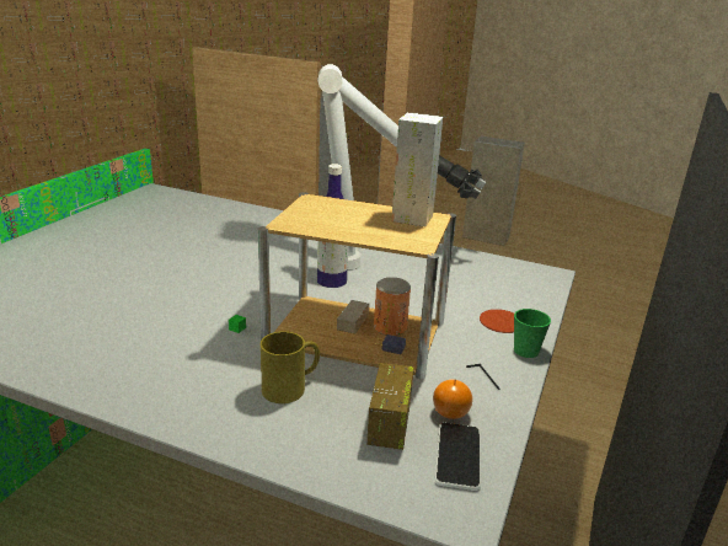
the can located at (391, 306) z-depth: 1.3 m.
lens-to-coaster located at (498, 320) distance: 1.5 m.
measured distance the box located at (390, 406) to the mug located at (284, 368): 0.2 m.
